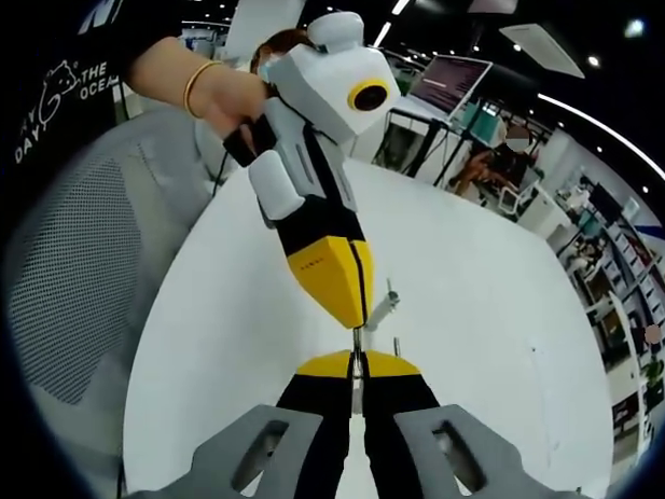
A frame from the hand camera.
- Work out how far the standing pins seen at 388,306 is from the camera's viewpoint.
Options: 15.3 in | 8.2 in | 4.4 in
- 8.2 in
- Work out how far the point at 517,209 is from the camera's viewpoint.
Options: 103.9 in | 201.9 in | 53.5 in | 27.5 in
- 103.9 in
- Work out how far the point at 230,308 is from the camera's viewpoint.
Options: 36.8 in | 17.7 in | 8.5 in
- 8.5 in
